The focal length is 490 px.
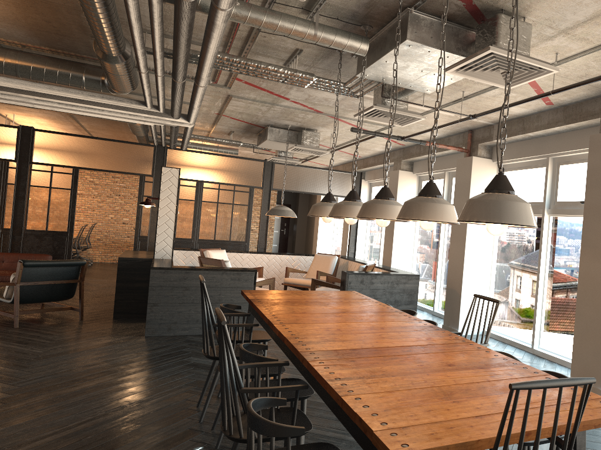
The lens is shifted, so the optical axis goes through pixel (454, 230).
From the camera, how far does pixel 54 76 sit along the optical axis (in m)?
5.10

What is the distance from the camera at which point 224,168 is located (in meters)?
9.91

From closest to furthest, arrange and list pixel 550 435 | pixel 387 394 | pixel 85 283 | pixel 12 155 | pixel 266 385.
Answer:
pixel 550 435, pixel 387 394, pixel 266 385, pixel 12 155, pixel 85 283

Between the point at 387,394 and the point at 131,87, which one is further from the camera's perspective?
the point at 131,87

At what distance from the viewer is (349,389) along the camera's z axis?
2.12 m

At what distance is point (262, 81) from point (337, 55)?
156cm

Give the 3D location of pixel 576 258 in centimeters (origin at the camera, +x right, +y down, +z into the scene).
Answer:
(150, 36, 602)

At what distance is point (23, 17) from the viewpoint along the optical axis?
4308mm

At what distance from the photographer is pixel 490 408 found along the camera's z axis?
2.03 m

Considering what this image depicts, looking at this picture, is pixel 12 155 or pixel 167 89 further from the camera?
pixel 12 155

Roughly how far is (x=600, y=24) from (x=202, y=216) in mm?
9773

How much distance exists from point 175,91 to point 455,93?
290cm

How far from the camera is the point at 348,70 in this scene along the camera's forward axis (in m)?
5.04

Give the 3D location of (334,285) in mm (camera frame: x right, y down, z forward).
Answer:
(-1851, 858, 7509)

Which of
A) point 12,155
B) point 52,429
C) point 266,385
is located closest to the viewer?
point 266,385

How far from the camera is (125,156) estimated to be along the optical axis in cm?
906

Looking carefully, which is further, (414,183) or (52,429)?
(414,183)

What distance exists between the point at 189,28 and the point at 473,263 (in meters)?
4.94

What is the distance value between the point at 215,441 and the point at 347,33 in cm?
302

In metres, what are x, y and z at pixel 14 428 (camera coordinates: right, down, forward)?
(-2.88, 1.30, 3.19)

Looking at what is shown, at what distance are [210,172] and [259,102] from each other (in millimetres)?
3856

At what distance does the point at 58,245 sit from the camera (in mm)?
9430

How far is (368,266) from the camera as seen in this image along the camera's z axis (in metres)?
7.54
